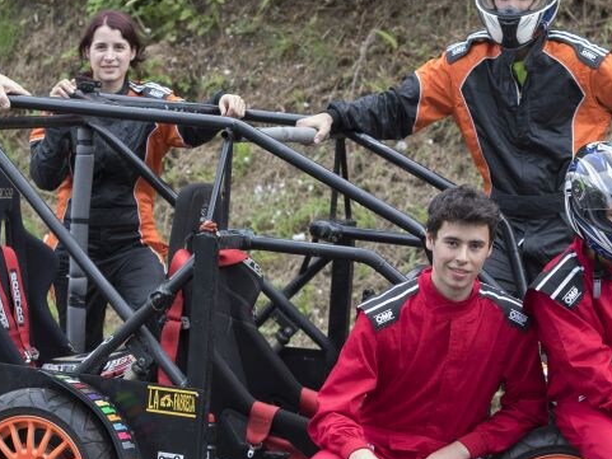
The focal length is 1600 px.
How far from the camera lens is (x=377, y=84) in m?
10.9

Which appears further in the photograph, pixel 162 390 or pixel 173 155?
pixel 173 155

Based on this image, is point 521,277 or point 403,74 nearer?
point 521,277

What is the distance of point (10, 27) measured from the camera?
13.0 meters

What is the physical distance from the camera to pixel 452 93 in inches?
250

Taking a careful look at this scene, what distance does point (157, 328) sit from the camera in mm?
5831

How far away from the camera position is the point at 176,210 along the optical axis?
5.92 metres

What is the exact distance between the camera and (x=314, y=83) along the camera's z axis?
11.2 meters

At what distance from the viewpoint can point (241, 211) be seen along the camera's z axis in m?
10.8

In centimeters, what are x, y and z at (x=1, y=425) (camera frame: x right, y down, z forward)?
(-108, 70, 562)

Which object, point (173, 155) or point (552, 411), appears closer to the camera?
point (552, 411)

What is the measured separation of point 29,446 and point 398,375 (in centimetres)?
136

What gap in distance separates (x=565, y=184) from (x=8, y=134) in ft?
26.0

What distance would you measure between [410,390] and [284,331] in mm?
1300

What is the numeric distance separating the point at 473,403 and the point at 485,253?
0.51m

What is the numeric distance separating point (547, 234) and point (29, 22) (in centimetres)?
783

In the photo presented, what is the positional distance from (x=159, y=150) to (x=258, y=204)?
3654mm

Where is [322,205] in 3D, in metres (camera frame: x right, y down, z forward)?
(0.11, -0.16, 10.49)

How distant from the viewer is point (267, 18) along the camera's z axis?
11823 mm

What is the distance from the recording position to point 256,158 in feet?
36.6

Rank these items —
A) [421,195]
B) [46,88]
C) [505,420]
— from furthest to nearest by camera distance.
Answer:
[46,88] → [421,195] → [505,420]

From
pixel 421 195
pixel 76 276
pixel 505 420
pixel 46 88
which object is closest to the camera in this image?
pixel 505 420

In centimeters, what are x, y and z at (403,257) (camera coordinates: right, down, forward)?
(63, 18, 1037)
